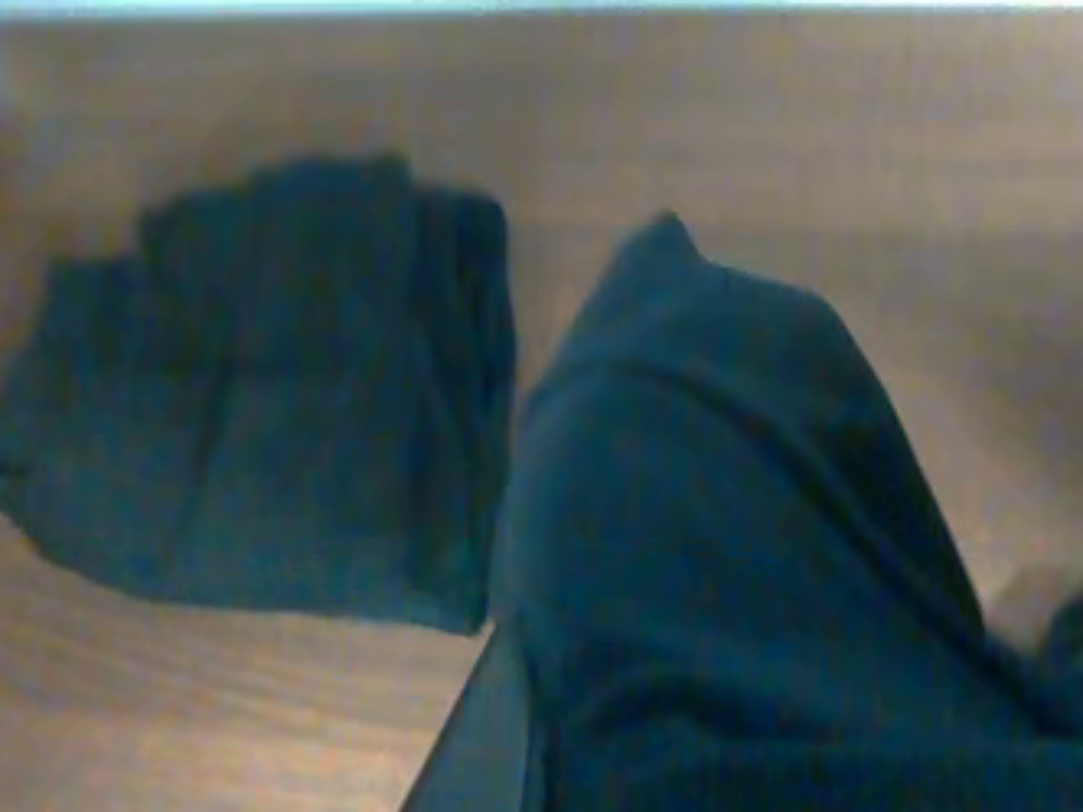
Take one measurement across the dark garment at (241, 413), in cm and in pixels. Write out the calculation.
Actual size: about 20.4 cm
Edges: (221, 605), (267, 174)
Apparent size = sqrt((267 - 221)^2 + (605 - 174)^2) = 433 px
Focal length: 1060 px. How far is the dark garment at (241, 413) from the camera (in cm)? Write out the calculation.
Distance = focal length * actual size / apparent size = 1060 * 20.4 / 433 = 49.9 cm
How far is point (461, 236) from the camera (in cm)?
54.7
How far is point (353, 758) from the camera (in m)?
0.487
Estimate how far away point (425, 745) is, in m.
0.484
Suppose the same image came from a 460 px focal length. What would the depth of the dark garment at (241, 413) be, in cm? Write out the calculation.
Distance = focal length * actual size / apparent size = 460 * 20.4 / 433 = 21.7 cm
